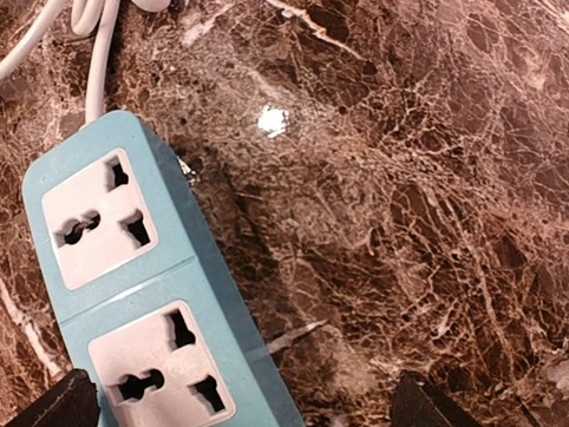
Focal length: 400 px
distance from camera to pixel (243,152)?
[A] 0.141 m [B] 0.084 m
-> [A] 0.141 m
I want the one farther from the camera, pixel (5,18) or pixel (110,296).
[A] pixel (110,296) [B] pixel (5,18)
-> [B] pixel (5,18)
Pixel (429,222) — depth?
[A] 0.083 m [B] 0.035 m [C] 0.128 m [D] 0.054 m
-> [C] 0.128 m
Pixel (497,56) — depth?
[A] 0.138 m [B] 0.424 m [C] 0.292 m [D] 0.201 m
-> [A] 0.138 m
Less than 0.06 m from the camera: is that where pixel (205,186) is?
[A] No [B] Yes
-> [A] No
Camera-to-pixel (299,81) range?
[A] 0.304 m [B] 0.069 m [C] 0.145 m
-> [C] 0.145 m
